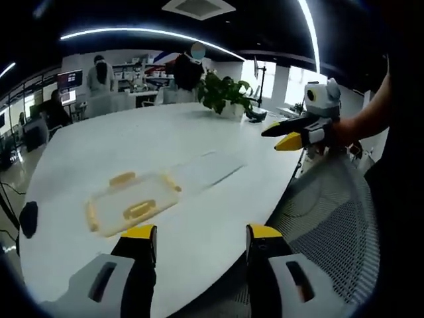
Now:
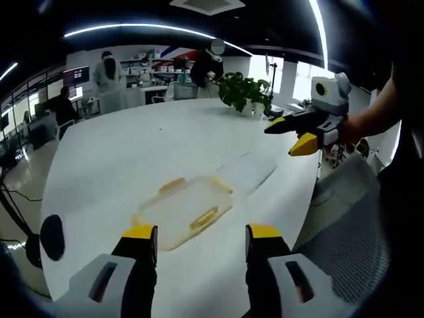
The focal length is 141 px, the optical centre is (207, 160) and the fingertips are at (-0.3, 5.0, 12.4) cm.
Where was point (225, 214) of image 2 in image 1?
[169, 208]
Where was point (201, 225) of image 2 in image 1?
[138, 216]
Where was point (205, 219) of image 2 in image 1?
[140, 210]
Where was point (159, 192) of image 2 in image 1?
[110, 184]
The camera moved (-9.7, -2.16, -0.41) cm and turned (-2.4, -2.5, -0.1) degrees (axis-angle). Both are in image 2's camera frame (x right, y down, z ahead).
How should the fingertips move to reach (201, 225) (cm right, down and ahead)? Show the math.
Same point in image 1: (138, 216)
Lens distortion: too large to triangulate
Estimated depth ≈ 21.2 cm
Right of the camera ≈ -1.0 cm
Down from the camera ≈ 10.6 cm
Offset = (right, down, depth) - fingertips = (-1.0, 10.6, 21.2) - (-0.3, 5.0, 12.4) = (-0.7, 5.6, 8.8) cm
Would closing now pinch that exact spot? no
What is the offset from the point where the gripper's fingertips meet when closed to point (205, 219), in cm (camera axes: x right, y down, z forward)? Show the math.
Same point in image 1: (140, 210)
Lens distortion: too large to triangulate
Estimated depth ≈ 21.2 cm
Right of the camera ≈ -0.3 cm
Down from the camera ≈ 9.5 cm
Offset = (right, down, depth) - fingertips = (-0.3, 9.5, 21.2) - (-0.3, 5.0, 12.4) = (0.0, 4.5, 8.8) cm
Would closing now pinch that exact spot? no
